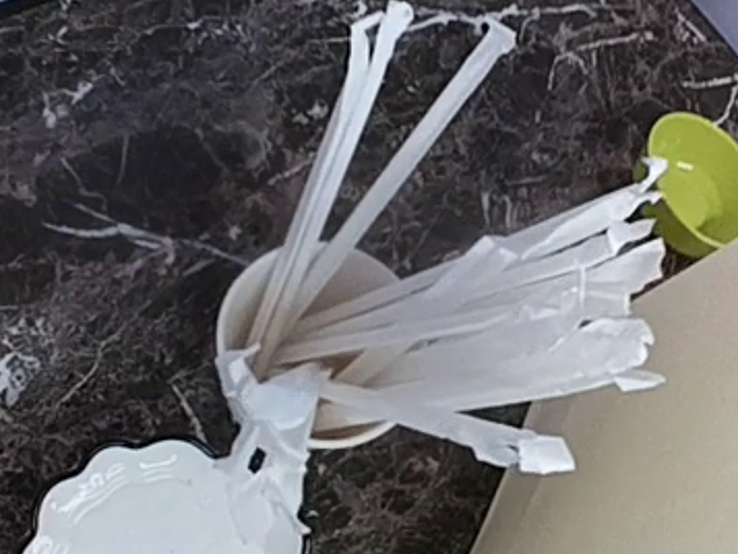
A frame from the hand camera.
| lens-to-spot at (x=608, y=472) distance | 285mm |
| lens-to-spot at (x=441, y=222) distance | 459mm |
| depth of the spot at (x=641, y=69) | 580mm |
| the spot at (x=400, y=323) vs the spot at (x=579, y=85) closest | The spot at (x=400, y=323) |
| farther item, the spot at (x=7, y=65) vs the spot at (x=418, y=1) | The spot at (x=418, y=1) |
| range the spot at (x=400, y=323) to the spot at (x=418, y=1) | 362mm |
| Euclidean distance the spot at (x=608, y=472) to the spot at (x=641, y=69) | 420mm |
